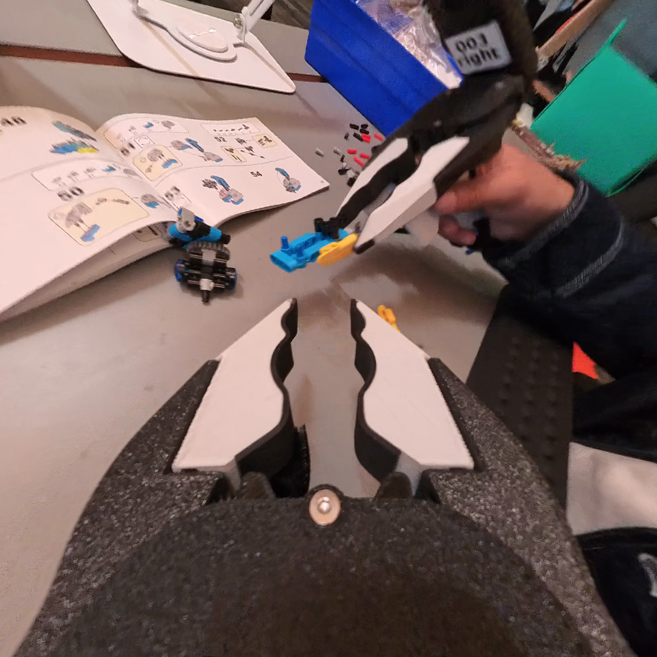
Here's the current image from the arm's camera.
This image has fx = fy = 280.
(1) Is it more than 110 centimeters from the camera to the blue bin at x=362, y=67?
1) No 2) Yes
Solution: 1)
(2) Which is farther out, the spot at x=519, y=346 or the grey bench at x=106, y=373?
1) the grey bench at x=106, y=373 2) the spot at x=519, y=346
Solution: 2)
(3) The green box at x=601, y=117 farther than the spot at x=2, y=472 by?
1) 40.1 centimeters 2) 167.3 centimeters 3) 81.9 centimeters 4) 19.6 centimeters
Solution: 3)
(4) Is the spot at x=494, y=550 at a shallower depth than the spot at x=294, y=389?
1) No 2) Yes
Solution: 2)
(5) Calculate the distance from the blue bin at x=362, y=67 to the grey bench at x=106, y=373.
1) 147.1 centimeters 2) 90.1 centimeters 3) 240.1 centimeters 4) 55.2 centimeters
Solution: 4)
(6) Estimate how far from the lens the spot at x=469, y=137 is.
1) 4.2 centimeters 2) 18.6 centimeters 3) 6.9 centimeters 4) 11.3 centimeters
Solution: 2)
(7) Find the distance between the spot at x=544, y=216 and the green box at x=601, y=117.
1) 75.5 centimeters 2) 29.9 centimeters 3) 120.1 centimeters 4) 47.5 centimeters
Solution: 3)
